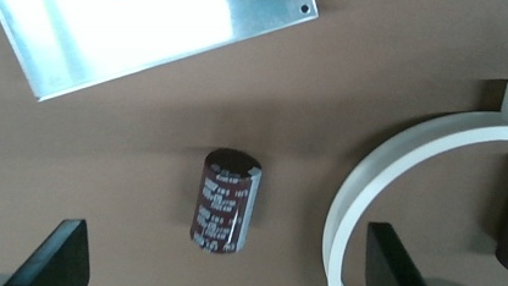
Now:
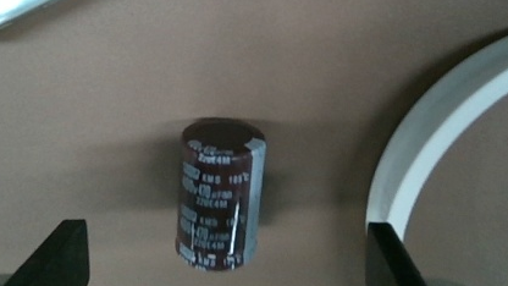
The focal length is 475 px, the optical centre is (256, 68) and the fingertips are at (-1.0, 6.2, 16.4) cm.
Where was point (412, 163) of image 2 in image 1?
[357, 196]
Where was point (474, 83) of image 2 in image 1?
[406, 148]
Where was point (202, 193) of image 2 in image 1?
[216, 200]
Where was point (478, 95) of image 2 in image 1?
[408, 156]
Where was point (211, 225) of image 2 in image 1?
[219, 222]
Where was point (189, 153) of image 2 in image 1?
[210, 172]
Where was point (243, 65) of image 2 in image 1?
[252, 115]
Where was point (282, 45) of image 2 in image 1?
[280, 106]
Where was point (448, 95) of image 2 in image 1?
[387, 154]
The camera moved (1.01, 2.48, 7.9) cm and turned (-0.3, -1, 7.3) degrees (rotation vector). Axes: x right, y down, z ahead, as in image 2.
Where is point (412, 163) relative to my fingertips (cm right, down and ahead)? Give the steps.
In image 1: (357, 196)
Lens distortion: small
With the camera's turn undone = (357, 196) rotated by (0.3, 1, -7.3) degrees = (381, 179)
Disparity in x = 381 - 412 = -31 px
Pixels from centre = 381 - 256 = 125 px
Depth = (focal length × move right - pixels from centre × move ahead) / disparity = (475 × 1.01 - 125 × 7.9) / (-31) = (479.75 - 987.5) / (-31) = -507.75 / (-31) = 16.4 cm
Right of the camera = (x - centre x) × depth / focal length = (412 - 256) × 16.4 / 475 = 5.4 cm
Down from the camera = (y - centre y) × depth / focal length = (163 - 68) × 16.4 / 475 = 3.3 cm
From the fingertips = (right, down, depth) - fingertips = (5.4, 3.3, 16.4) - (-1.0, 6.2, 16.4) = (6.4, -2.9, 0.0) cm
Is that point where the fingertips would close? no
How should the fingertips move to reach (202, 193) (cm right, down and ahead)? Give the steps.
In image 1: (216, 200)
Lens distortion: small
With the camera's turn undone = (216, 200) rotated by (0.3, 1, -7.3) degrees = (241, 201)
Disparity in x = 241 - 202 = 39 px
Pixels from centre = 241 - 256 = -15 px
Depth = (focal length × move right - pixels from centre × move ahead) / disparity = (475 × 1.01 - (-15) × 7.9) / 39 = (479.75 - (-118.5)) / 39 = 598.25 / 39 = 15.3 cm
Right of the camera = (x - centre x) × depth / focal length = (202 - 256) × 15.3 / 475 = -1.7 cm
Down from the camera = (y - centre y) × depth / focal length = (193 - 68) × 15.3 / 475 = 4.0 cm
From the fingertips = (right, down, depth) - fingertips = (-1.7, 4.0, 15.3) - (-1.0, 6.2, 16.4) = (-0.7, -2.2, -1.1) cm
Is that point where the fingertips would close? no
